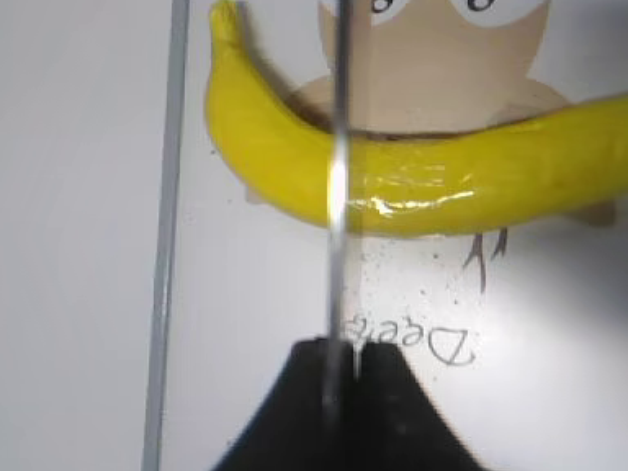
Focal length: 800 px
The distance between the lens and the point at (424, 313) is 30 cm.
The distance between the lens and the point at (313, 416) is 10 cm.
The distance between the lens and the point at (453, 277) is 30 cm.
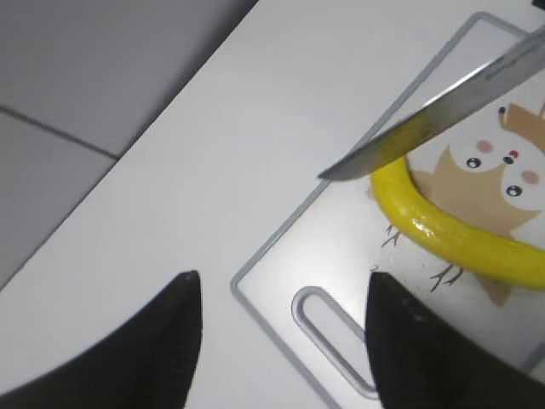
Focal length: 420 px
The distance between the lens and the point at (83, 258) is 48 cm.
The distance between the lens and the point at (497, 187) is 35 cm.
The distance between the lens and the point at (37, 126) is 40 cm.
